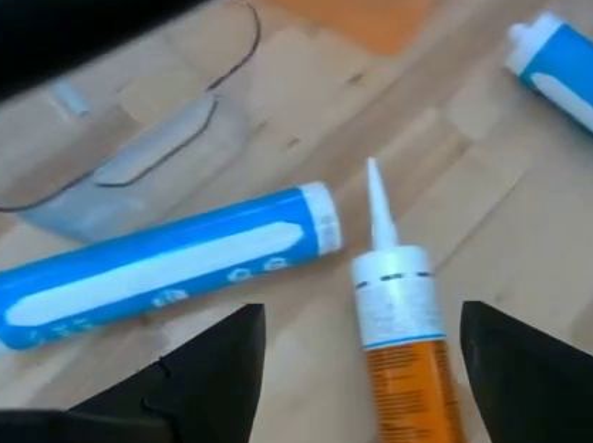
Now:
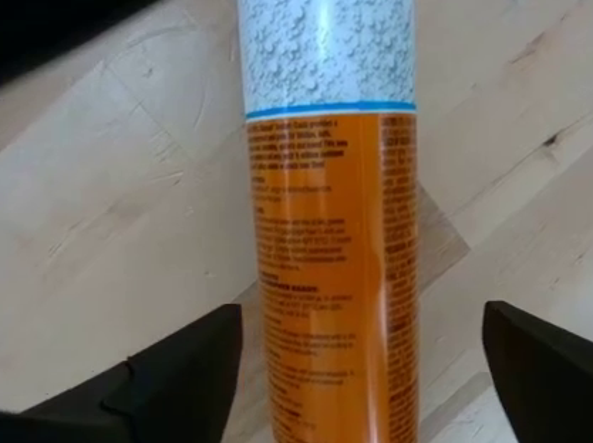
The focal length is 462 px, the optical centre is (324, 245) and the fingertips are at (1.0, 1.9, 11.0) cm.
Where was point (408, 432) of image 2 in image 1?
out of view
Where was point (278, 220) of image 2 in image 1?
[389, 394]
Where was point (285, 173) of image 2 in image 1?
[389, 371]
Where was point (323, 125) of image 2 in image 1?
[405, 347]
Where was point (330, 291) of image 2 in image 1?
[420, 428]
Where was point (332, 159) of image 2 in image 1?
[411, 362]
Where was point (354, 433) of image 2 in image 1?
out of view
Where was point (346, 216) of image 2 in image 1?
[424, 388]
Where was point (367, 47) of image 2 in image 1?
[419, 312]
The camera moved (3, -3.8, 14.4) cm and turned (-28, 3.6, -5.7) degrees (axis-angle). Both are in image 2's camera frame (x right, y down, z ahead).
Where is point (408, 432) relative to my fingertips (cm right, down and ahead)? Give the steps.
In image 1: out of view, so can't triangulate
Depth ≈ 14.1 cm
Right of the camera = (x − centre x) × depth ÷ focal length = (408 − 324) × 14.1 ÷ 462 = 2.6 cm
Down from the camera = (y − centre y) × depth ÷ focal length = (432 − 245) × 14.1 ÷ 462 = 5.7 cm
Offset = (right, down, depth) − fingertips = (2.6, 5.7, 14.1) − (1.0, 1.9, 11.0) = (1.6, 3.8, 3.1) cm
Is that point where the fingertips would close? no
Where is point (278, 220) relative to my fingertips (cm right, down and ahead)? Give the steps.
In image 1: (389, 394)
Lens distortion: small
With the camera's turn undone = (389, 394) rotated by (28, -3.6, 5.7) degrees = (354, 167)
Parallax in x = 354 − 278 = 76 px
Pixels from centre = 354 − 324 = 30 px
Depth = (focal length × move right − pixels from centre × move ahead) ÷ parallax = (462 × 3 − 30 × 14.4) ÷ 76 = (1386 − 432) ÷ 76 = 954 ÷ 76 = 12.6 cm
Right of the camera = (x − centre x) × depth ÷ focal length = (278 − 324) × 12.6 ÷ 462 = -1.3 cm
Down from the camera = (y − centre y) × depth ÷ focal length = (220 − 245) × 12.6 ÷ 462 = -0.7 cm
Offset = (right, down, depth) − fingertips = (-1.3, -0.7, 12.6) − (1.0, 1.9, 11.0) = (-2.3, -2.6, 1.6) cm
Is that point where the fingertips would close? no
